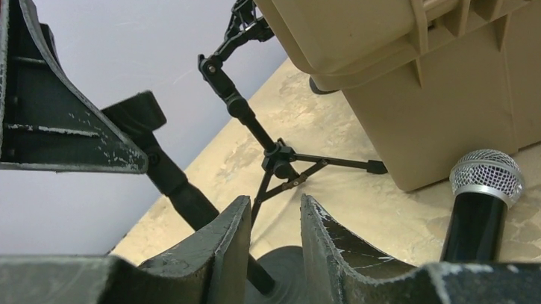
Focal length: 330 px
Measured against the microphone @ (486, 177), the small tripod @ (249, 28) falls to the left in the image.
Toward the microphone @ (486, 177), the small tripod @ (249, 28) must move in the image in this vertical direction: down.
